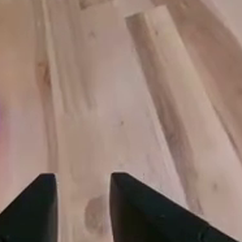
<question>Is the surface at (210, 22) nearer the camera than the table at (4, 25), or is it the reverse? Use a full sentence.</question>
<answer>Of the surface at (210, 22) and the table at (4, 25), the one in front from the camera's view is the surface at (210, 22).</answer>
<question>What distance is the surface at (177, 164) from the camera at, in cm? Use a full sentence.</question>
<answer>The z-distance from the camera to the surface at (177, 164) is 33.5 cm.</answer>
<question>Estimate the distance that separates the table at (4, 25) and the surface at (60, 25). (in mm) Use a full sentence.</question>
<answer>The straight-line distance between the table at (4, 25) and the surface at (60, 25) is 82 mm.</answer>
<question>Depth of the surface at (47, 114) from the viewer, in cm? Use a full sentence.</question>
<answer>The camera sees the surface at (47, 114) at a depth of 40.0 cm.</answer>
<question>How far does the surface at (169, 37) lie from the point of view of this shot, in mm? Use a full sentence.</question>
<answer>The surface at (169, 37) has a depth from the camera of 430 mm.</answer>
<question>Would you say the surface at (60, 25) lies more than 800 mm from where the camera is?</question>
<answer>no</answer>
